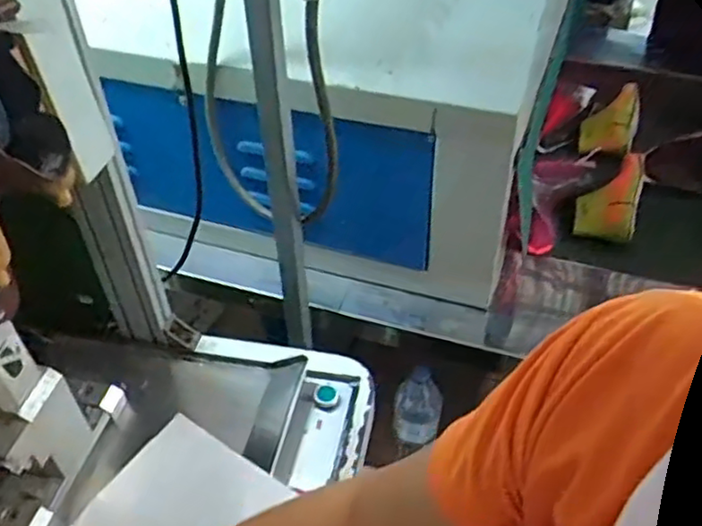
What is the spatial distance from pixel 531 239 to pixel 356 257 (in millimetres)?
301

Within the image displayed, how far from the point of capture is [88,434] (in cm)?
69.7

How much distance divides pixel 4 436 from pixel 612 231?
0.99 metres

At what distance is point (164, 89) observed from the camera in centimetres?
97.5

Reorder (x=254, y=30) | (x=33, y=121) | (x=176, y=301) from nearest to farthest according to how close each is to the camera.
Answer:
(x=33, y=121)
(x=254, y=30)
(x=176, y=301)

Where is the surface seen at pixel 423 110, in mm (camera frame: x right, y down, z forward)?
(90, -189, 817)

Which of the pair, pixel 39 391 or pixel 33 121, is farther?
pixel 39 391

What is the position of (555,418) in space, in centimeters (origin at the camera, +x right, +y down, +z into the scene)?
(9.6, 7.3, 31.0)

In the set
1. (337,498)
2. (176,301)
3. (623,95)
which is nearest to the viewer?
(337,498)

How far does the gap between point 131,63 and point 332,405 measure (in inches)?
21.91

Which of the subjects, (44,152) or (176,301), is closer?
(44,152)

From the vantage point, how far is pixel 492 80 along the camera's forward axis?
3.891 ft

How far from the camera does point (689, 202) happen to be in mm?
1178

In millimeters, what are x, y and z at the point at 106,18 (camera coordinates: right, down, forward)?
(-374, -374, 1008)

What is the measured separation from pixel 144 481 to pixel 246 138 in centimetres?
50.1

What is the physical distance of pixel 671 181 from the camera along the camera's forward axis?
1.25 meters

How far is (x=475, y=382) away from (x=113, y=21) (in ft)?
2.74

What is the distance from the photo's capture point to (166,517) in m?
0.66

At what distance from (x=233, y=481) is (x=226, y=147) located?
0.50 m

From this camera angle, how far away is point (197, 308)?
3.669ft

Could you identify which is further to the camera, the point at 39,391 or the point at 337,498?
the point at 39,391

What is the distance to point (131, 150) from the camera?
3.485 ft

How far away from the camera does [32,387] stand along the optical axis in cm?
60.8
